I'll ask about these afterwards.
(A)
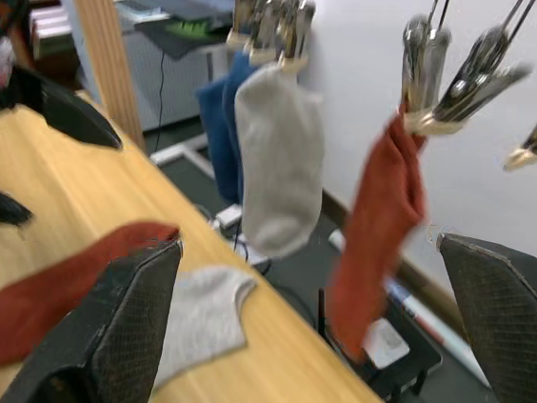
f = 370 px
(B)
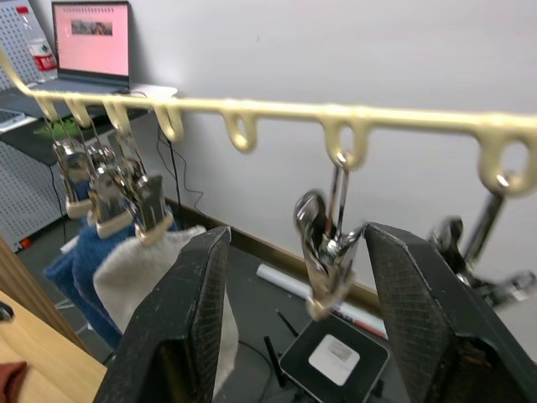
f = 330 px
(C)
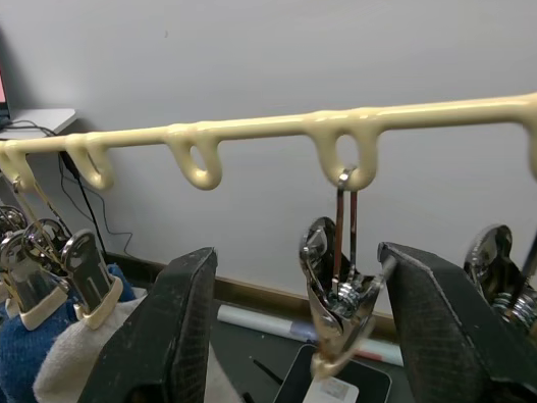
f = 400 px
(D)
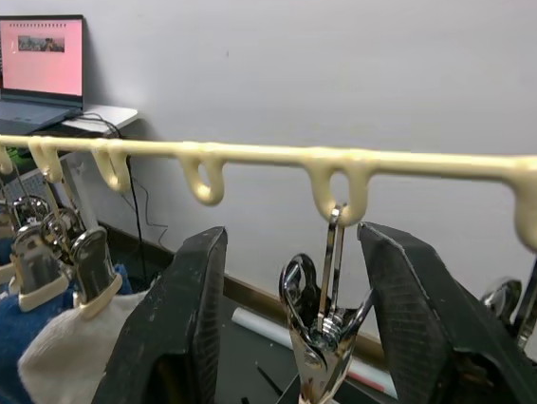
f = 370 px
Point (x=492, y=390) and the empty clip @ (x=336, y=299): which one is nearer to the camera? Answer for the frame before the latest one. point (x=492, y=390)
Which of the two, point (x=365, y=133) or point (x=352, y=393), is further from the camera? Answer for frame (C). point (x=352, y=393)
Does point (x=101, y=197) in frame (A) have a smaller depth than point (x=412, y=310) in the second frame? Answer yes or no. no
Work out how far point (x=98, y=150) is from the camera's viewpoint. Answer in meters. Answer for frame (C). 0.13 m
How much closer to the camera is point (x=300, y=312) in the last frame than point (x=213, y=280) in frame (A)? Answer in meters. 0.22 m
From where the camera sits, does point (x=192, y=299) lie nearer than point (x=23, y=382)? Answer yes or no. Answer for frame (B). yes
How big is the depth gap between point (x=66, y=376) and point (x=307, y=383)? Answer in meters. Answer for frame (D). 0.06 m
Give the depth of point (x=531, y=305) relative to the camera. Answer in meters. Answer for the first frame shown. 0.07 m
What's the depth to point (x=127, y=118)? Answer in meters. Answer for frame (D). 0.96 m
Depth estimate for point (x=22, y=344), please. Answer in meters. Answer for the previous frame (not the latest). 0.17 m
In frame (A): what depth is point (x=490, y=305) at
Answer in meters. 0.08 m
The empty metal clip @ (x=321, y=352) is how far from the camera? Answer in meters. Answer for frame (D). 0.10 m
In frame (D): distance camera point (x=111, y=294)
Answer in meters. 0.16 m
